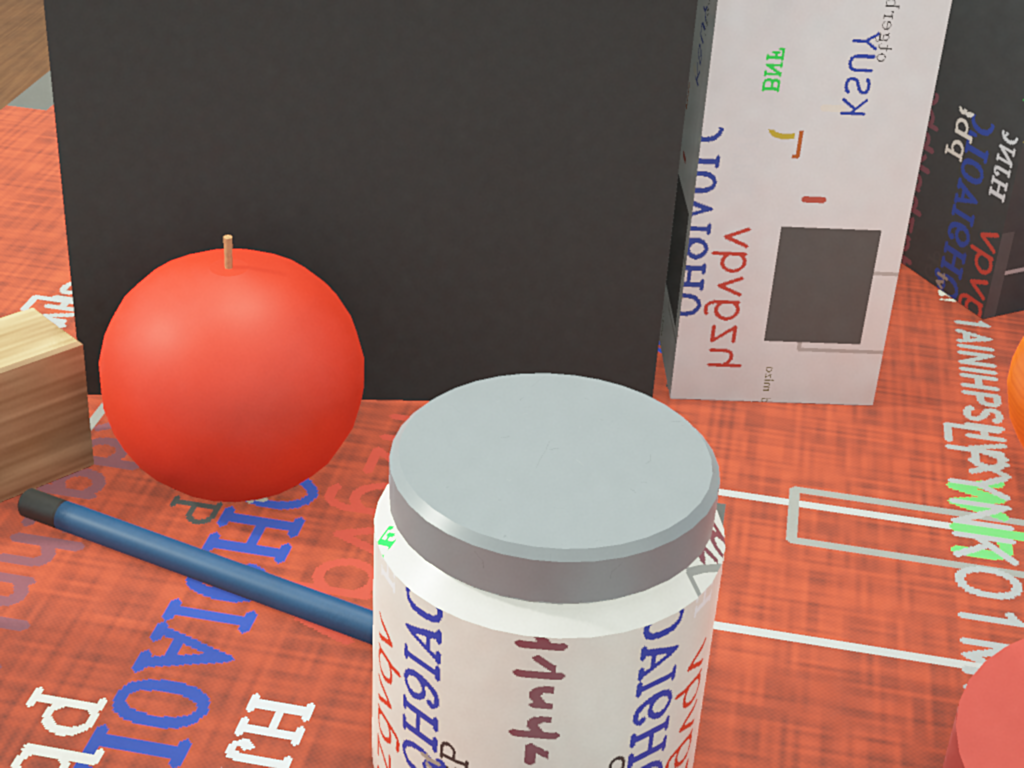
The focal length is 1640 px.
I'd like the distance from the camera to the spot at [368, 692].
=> 44.9 cm
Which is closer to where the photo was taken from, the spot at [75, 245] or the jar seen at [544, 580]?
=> the jar seen at [544, 580]
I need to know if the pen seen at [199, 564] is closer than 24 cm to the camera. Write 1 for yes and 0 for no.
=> 0
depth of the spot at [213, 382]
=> 47.5 cm
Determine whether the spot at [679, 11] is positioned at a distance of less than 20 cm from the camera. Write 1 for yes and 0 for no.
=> 0
